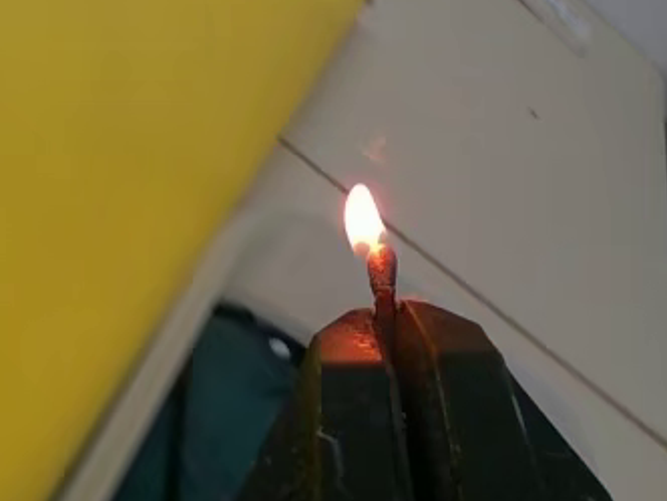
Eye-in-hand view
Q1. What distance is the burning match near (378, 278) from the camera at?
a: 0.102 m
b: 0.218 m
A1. a

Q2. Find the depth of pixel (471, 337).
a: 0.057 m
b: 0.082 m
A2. b

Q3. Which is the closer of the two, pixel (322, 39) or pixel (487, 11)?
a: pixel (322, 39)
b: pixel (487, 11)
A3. a

